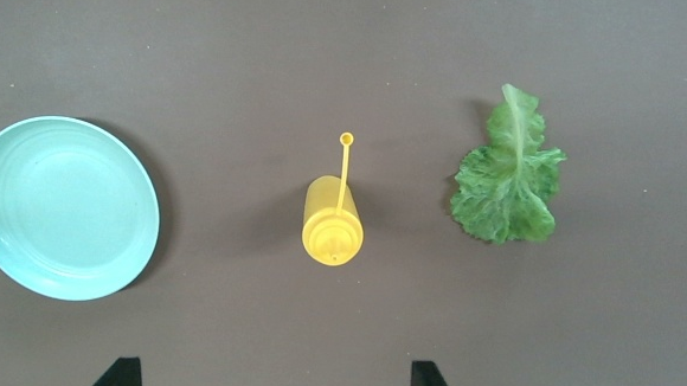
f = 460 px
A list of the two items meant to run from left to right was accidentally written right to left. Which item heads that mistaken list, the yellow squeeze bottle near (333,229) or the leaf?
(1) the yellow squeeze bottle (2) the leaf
2
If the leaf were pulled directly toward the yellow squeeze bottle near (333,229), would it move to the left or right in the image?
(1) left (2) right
1
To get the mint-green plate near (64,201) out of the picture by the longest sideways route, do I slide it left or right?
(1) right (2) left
1
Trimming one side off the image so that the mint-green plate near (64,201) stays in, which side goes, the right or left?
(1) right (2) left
1
